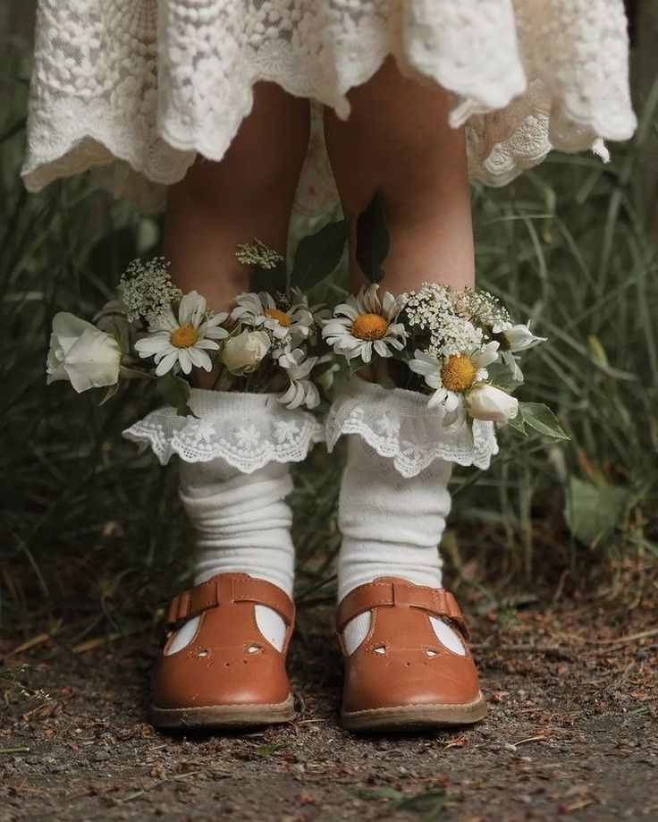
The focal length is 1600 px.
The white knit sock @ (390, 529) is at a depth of 75 cm.
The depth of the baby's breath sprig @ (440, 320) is 72 cm.
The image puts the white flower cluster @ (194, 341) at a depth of 74 cm.
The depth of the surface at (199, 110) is 65 cm.
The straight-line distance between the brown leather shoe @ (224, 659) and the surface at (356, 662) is 6 cm.
